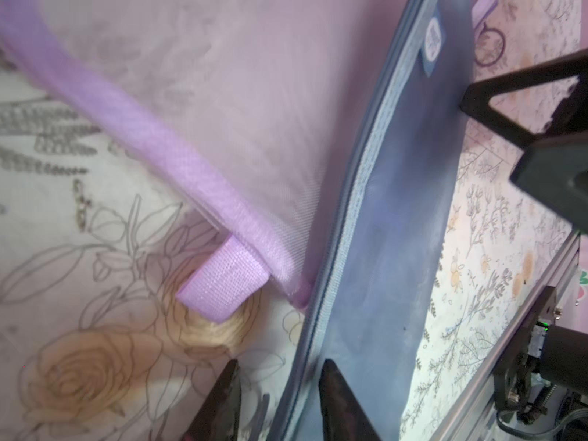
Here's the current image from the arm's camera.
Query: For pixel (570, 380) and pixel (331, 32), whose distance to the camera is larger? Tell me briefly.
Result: Looks like pixel (570, 380).
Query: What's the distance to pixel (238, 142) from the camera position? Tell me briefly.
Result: About 8.8 cm.
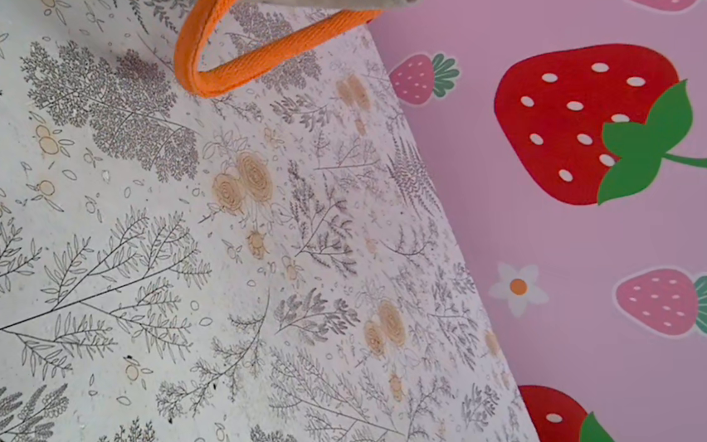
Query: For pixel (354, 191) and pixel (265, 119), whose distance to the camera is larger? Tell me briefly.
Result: Looks like pixel (354, 191).
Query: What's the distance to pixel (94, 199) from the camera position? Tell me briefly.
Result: About 27.3 cm.
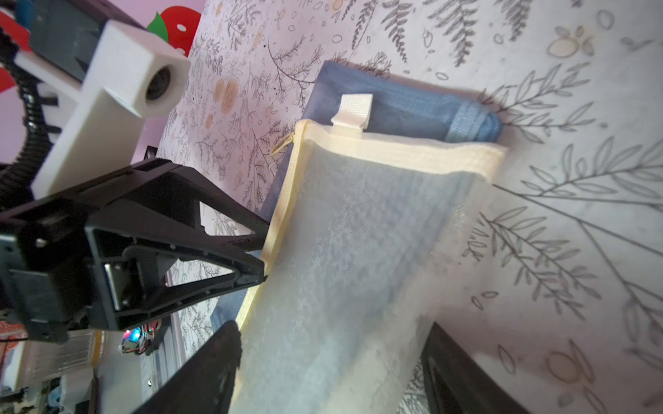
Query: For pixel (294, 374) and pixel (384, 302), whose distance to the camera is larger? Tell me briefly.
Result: Looks like pixel (294, 374).
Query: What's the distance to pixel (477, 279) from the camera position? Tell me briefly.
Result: About 8.9 cm.
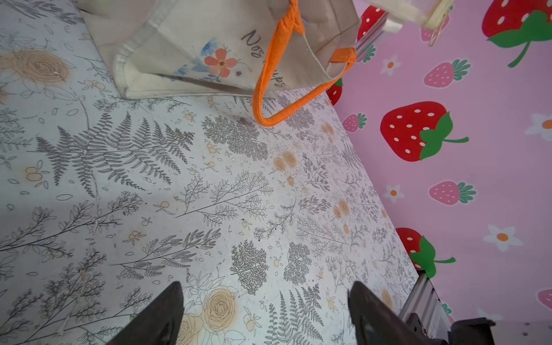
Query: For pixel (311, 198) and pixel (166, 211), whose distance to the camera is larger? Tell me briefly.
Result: Looks like pixel (311, 198).
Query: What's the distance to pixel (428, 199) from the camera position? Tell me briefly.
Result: About 57.5 cm.
